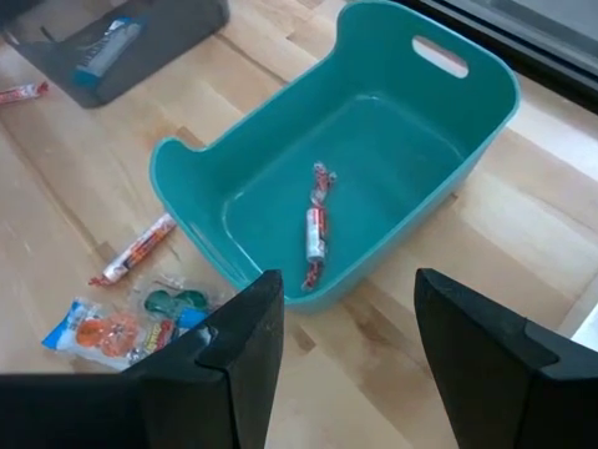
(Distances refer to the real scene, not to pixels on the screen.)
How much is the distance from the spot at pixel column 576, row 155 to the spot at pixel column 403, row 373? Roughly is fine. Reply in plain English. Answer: They're about 20 cm apart.
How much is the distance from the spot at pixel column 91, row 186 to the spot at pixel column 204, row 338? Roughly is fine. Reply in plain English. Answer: They're about 33 cm apart.
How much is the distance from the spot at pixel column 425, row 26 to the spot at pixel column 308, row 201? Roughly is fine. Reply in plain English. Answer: They're about 14 cm apart.
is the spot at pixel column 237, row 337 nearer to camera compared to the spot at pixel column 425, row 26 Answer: Yes
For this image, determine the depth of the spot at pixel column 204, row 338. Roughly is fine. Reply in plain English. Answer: Depth: 7 cm.
